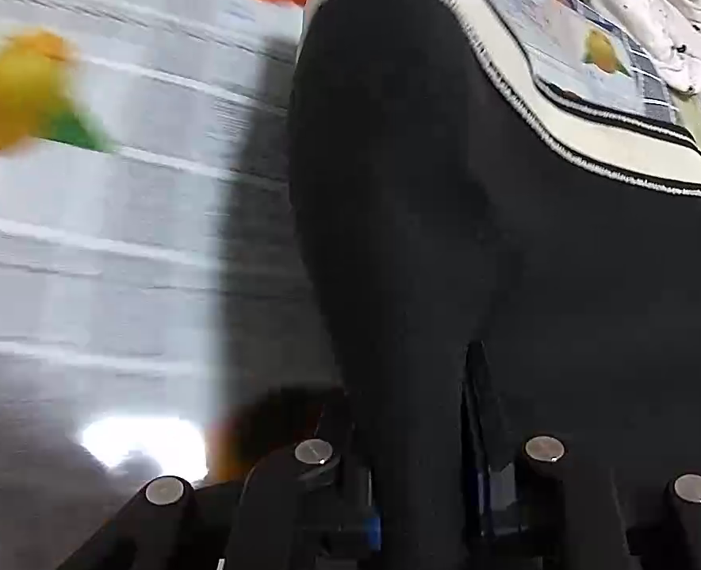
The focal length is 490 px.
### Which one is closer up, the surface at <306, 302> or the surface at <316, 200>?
surface at <316, 200>

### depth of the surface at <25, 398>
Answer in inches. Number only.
4.6

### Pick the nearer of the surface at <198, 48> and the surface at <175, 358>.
surface at <175, 358>

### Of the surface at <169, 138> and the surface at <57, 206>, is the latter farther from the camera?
nope

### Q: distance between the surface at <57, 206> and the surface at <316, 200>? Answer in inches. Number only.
3.6

